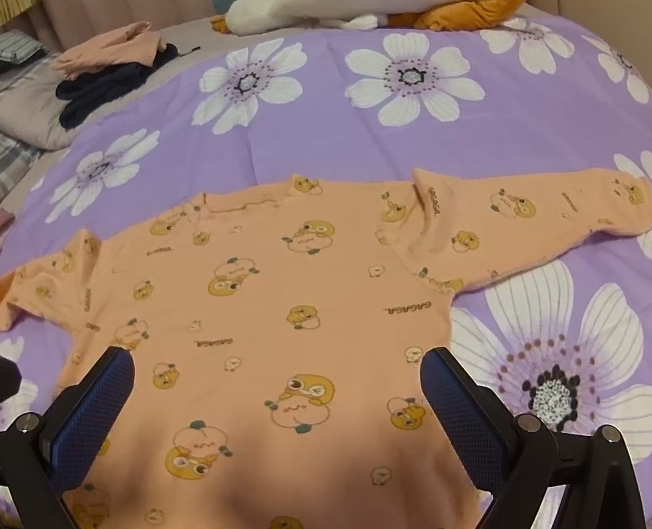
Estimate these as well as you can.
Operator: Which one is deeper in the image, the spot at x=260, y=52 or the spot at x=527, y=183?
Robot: The spot at x=260, y=52
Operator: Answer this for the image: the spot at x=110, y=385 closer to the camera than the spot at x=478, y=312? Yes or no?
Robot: Yes
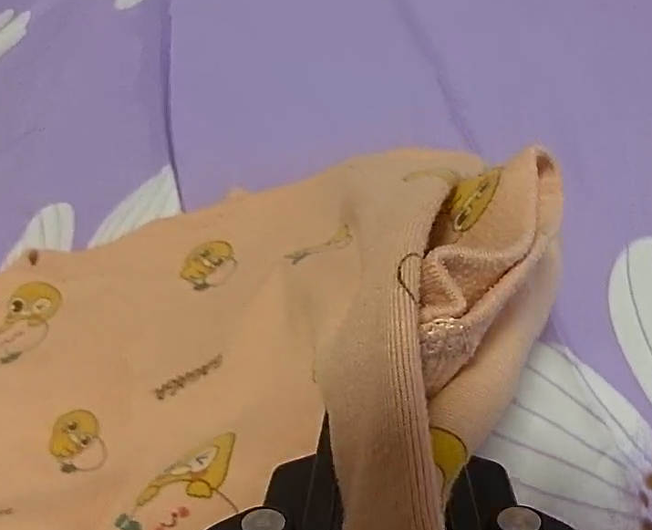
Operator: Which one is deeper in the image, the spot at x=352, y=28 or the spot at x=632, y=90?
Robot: The spot at x=352, y=28
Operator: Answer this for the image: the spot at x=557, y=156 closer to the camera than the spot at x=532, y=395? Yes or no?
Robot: No
